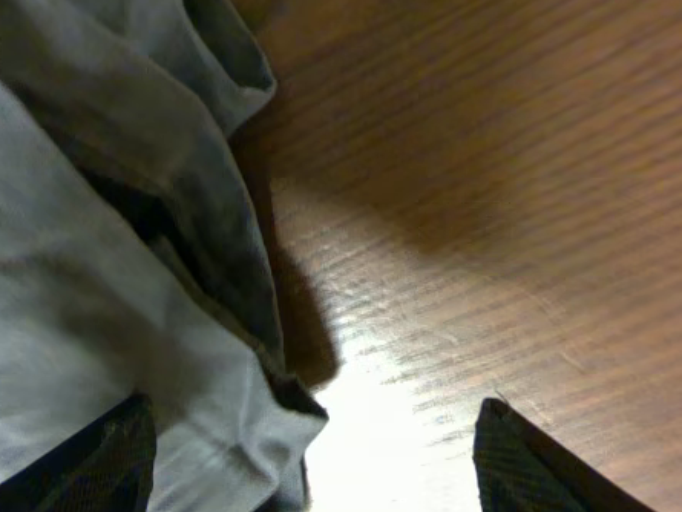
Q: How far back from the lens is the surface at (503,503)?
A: Somewhere near 8.4 cm.
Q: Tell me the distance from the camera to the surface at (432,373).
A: I'd say 13.9 cm.
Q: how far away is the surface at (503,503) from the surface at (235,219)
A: Looks like 8.5 cm.
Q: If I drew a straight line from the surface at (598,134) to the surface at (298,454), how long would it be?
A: The distance is about 11.3 cm.
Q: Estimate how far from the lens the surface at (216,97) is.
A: 12.3 cm from the camera.
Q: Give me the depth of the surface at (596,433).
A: That's 13.7 cm.
